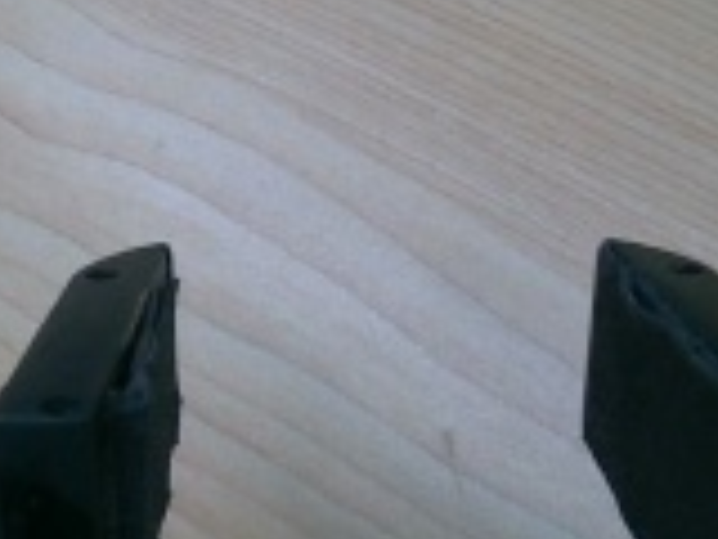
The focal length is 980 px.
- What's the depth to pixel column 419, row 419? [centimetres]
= 15.7
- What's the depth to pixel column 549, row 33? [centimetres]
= 19.6
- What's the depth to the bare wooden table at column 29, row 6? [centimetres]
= 19.5
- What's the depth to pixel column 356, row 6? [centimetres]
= 19.8
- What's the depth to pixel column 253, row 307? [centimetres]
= 16.5
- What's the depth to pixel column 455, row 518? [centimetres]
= 14.9
